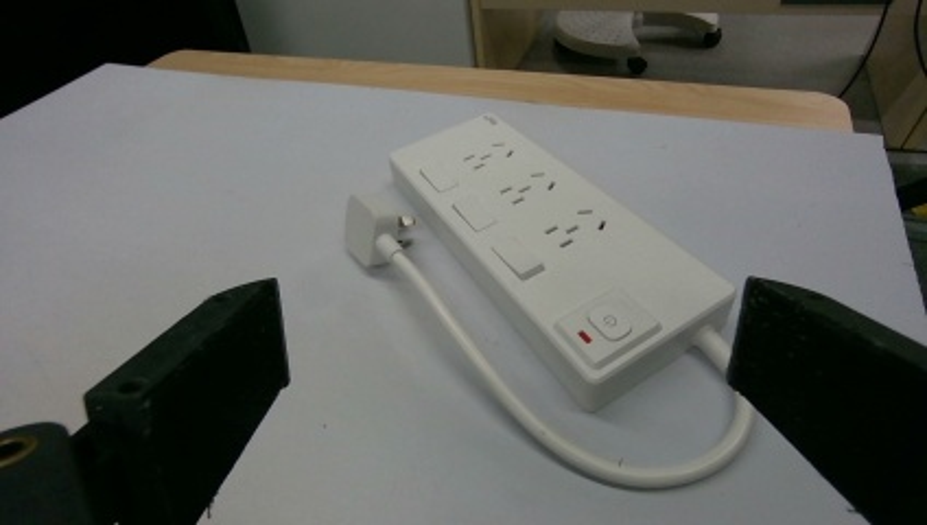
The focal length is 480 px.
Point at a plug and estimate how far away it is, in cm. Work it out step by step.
Position in the image: (374, 222)
Opposite edges: (380, 202), (380, 263)
Span in pixels = 263 - 202 = 61 px
Actual span ~ 3.5 cm
Depth = focal length * actual span / span in pixels = 480 * 3.5 / 61 = 27.5 cm
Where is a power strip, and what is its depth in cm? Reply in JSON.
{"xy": [604, 292], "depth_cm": 22.2}
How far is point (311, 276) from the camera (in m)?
0.288
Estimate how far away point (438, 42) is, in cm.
149.5
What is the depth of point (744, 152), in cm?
32.1
